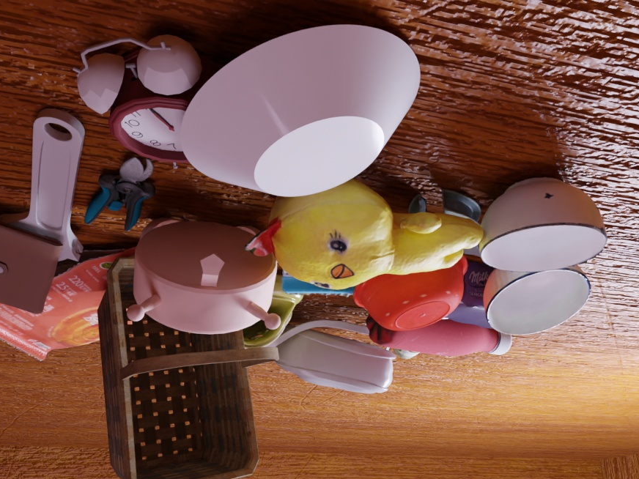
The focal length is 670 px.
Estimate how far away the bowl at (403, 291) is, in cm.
72.4
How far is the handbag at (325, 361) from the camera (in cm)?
101.9
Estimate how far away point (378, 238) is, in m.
0.559
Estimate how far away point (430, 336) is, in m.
0.911
